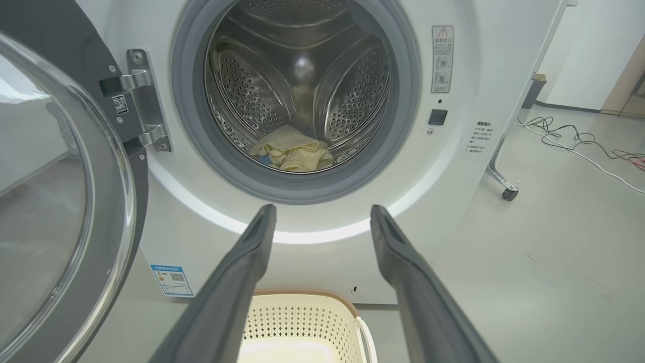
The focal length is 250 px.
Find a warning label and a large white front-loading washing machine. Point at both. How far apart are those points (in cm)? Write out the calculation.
Warning label: pixel (442, 31), depth ≈ 28.5 cm
Large white front-loading washing machine: pixel (393, 77), depth ≈ 32.1 cm
Gap across the image ≈ 6.4 cm
Depth gap = 32.1 - 28.5 = 3.6 cm
Straight-line distance = √(gap across the image² + depth gap²) = √(6.4² + 3.6²) = 7.3 cm
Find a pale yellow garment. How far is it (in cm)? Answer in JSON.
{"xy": [299, 154], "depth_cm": 57.3}
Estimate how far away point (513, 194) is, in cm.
100.7
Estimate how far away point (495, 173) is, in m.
1.09
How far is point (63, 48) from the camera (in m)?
0.20
